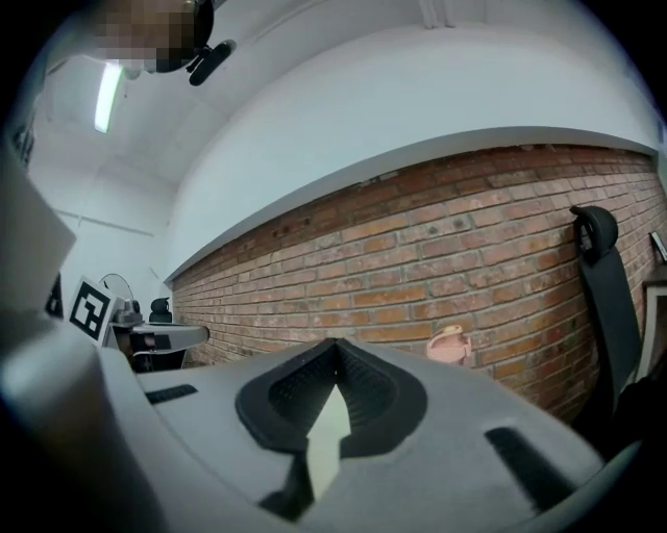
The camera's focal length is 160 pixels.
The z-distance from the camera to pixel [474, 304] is 13.8 inches.
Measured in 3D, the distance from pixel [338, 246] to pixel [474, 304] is 18.7 inches.
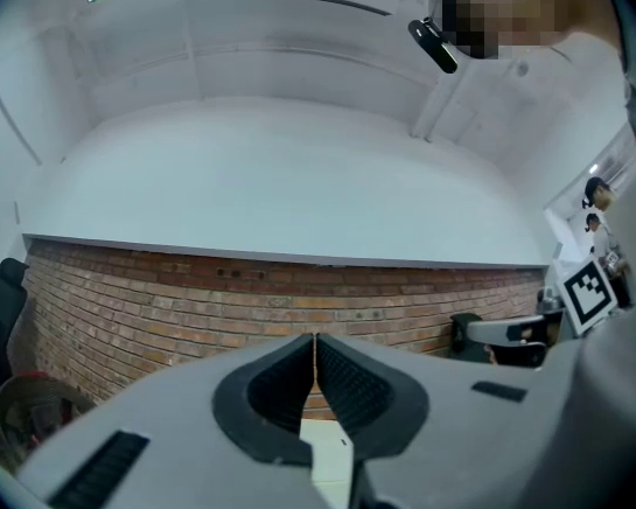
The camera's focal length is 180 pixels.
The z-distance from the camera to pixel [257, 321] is 26.8 inches.
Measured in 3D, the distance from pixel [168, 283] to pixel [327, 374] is 35.6 inches.
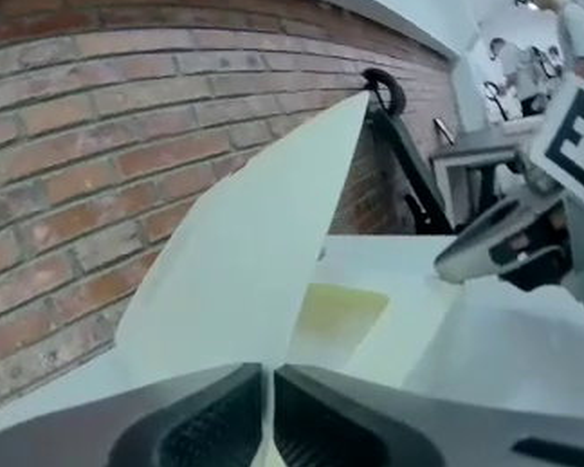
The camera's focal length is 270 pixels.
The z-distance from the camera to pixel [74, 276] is 13.2 inches.
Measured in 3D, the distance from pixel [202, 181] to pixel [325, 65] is 23.1 inches.
